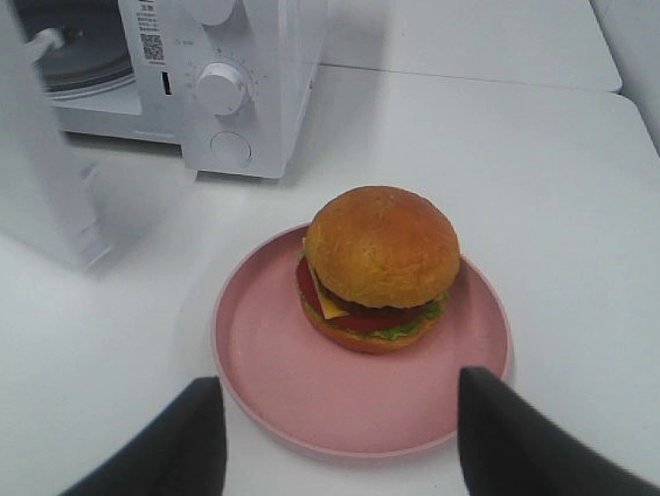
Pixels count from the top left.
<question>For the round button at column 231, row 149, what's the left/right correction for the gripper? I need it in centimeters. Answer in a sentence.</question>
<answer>Seen from the wrist camera, the round button at column 231, row 149 is offset from the fingertips by 8 cm to the left.</answer>
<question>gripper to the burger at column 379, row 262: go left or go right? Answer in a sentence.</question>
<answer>To bring the tool in line with the burger at column 379, row 262, nudge it right.</answer>
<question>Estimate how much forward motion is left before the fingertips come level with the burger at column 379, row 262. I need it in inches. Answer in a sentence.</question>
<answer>Counting only the direction the gripper points, the burger at column 379, row 262 is ahead of the jaw tips by 9 in.</answer>
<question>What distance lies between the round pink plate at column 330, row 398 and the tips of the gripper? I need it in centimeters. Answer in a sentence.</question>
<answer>The Euclidean distance from the gripper fingertips to the round pink plate at column 330, row 398 is 28 cm.</answer>
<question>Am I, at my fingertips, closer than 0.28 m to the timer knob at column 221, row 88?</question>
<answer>No</answer>
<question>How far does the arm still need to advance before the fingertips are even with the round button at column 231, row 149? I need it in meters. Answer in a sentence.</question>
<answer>The forward distance from the fingertips along the approach axis to the round button at column 231, row 149 is 0.42 m.</answer>
